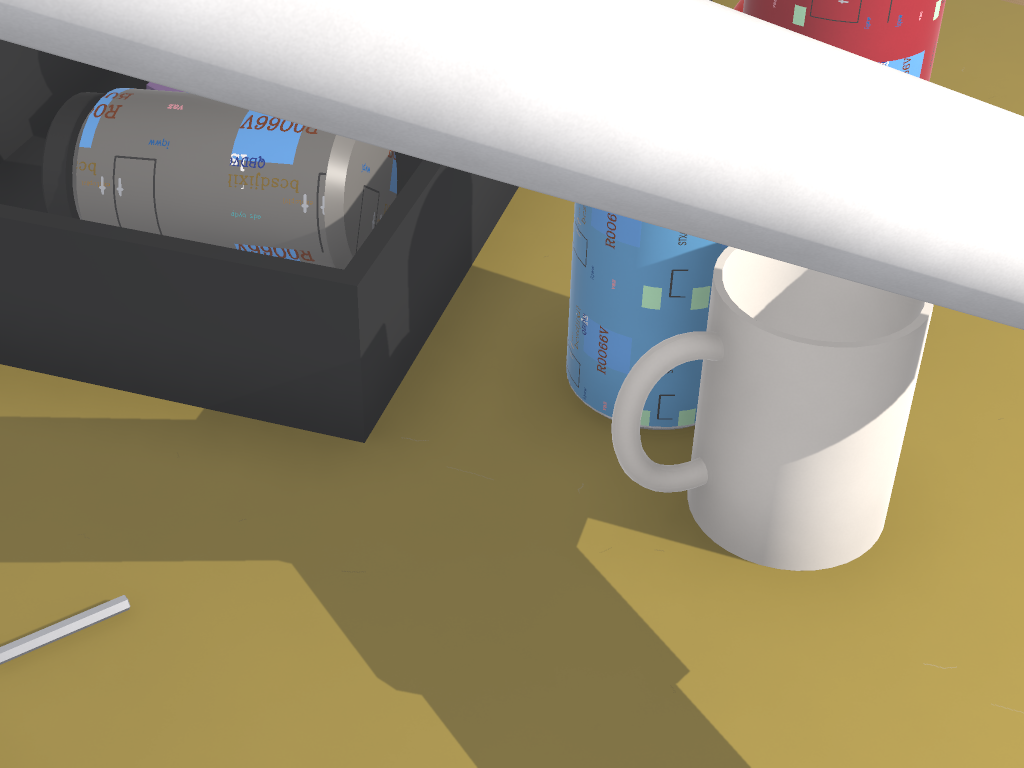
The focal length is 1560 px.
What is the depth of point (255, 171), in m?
0.637
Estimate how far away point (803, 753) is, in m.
0.499
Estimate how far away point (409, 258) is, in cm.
62.7
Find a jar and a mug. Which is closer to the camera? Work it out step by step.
Jar: at (215, 175), depth: about 64.1 cm
Mug: at (786, 411), depth: about 52.4 cm
Compare the depths: 52.4 < 64.1
Closer to the camera: mug
